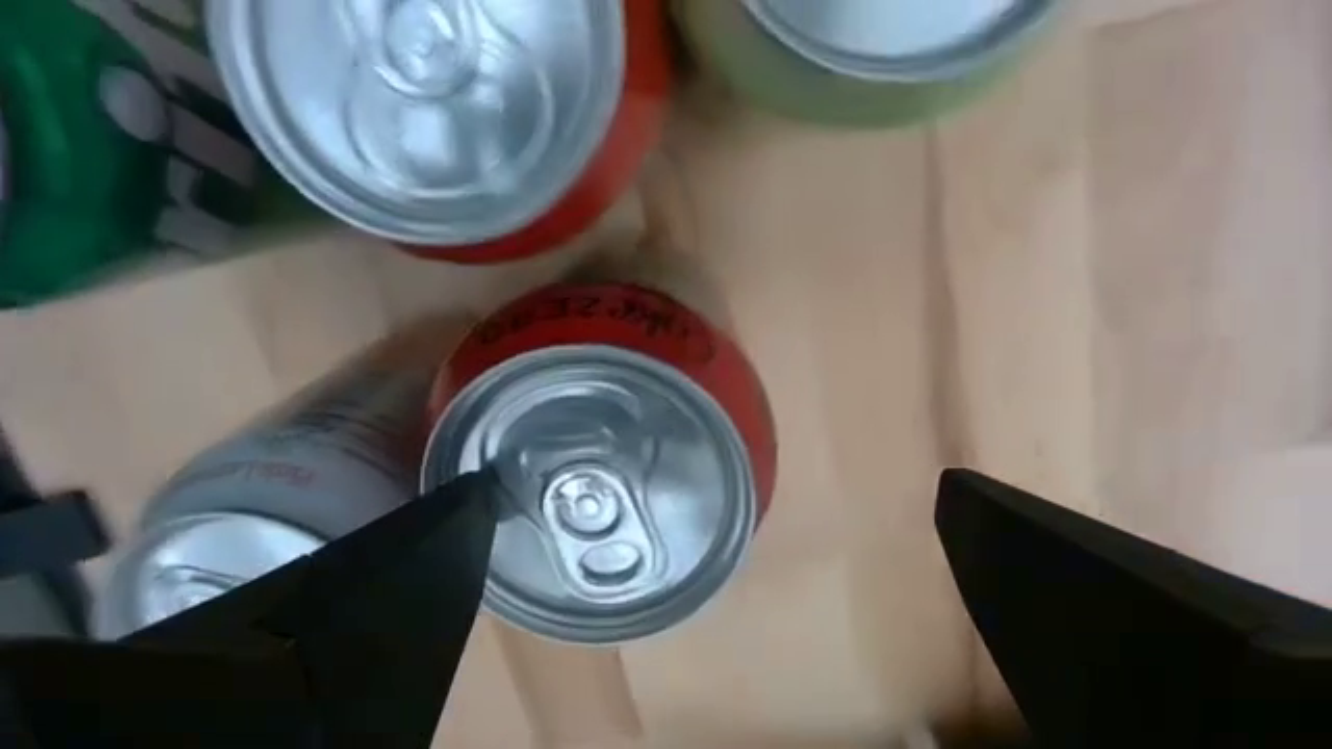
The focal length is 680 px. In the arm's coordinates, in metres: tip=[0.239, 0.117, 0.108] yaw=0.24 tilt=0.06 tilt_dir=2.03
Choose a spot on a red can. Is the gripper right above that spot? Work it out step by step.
Red can: at (600, 483)
Spot straight below the gripper: (726, 485)
Error right in the picture: about -0.020 m
Error up in the picture: about 0.001 m
Picture right, in the arm's axes = (cos(yaw), sin(yaw)) = (cos(0.24), sin(0.24)) = (0.971, 0.238)
Picture up, in the arm's axes = (-sin(yaw), cos(yaw)) = (-0.238, 0.971)
Move = error right * picture right + error up * picture up = -0.020 * (0.971, 0.238) + 0.001 * (-0.238, 0.971) = (-0.020, -0.004) m
New position = tip + move = (0.239, 0.117) + (-0.020, -0.004) = (0.219, 0.113) m
Length of the move = sqrt((-0.020)^2 + (-0.004)^2) = 0.02040 m
Lined up (within 0.02 m)? 0.02040 >= 0.02, so no
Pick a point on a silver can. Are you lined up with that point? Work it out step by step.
Silver can: at (229, 546)
Spot straight below the gripper: (726, 485)
Error right in the picture: about -0.085 m
Error up in the picture: about -0.013 m
Picture right, in the arm's axes = (cos(yaw), sin(yaw)) = (cos(0.24), sin(0.24)) = (0.971, 0.238)
Picture up, in the arm's axes = (-sin(yaw), cos(yaw)) = (-0.238, 0.971)
Move = error right * picture right + error up * picture up = -0.085 * (0.971, 0.238) + (-0.013) * (-0.238, 0.971) = (-0.079, -0.033) m
New position = tip + move = (0.239, 0.117) + (-0.079, -0.033) = (0.160, 0.084) m
Length of the move = sqrt((-0.079)^2 + (-0.033)^2) = 0.086 m
Lined up (within 0.02 m)? 0.086 >= 0.02, so no
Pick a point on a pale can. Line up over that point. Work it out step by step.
Pale can: at (885, 42)
Spot straight below the gripper: (726, 485)
Error right in the picture: about 0.021 m
Error up in the picture: about 0.067 m
Picture right, in the arm's axes = (cos(yaw), sin(yaw)) = (cos(0.24), sin(0.24)) = (0.971, 0.238)
Picture up, in the arm's axes = (-sin(yaw), cos(yaw)) = (-0.238, 0.971)
Move = error right * picture right + error up * picture up = 0.021 * (0.971, 0.238) + 0.067 * (-0.238, 0.971) = (0.004, 0.070) m
New position = tip + move = (0.239, 0.117) + (0.004, 0.070) = (0.243, 0.187) m
Length of the move = sqrt(0.004^2 + 0.070^2) = 0.070 m
Already lined up (within 0.02 m)? 0.070 >= 0.02, so no
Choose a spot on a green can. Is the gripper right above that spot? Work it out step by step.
Green can: at (84, 157)
Spot straight below the gripper: (726, 485)
Error right in the picture: about -0.104 m
Error up in the picture: about 0.051 m
Picture right, in the arm's axes = (cos(yaw), sin(yaw)) = (cos(0.24), sin(0.24)) = (0.971, 0.238)
Picture up, in the arm's axes = (-sin(yaw), cos(yaw)) = (-0.238, 0.971)
Move = error right * picture right + error up * picture up = -0.104 * (0.971, 0.238) + 0.051 * (-0.238, 0.971) = (-0.113, 0.025) m
New position = tip + move = (0.239, 0.117) + (-0.113, 0.025) = (0.126, 0.142) m
Length of the move = sqrt((-0.113)^2 + 0.025^2) = 0.116 m
Lined up (within 0.02 m)? 0.116 >= 0.02, so no
